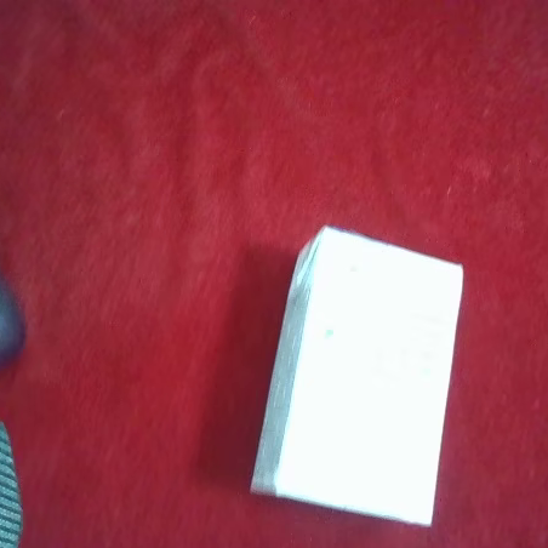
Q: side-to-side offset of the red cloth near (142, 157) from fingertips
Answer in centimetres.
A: 7.0 left
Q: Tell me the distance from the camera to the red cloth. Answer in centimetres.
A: 32.9
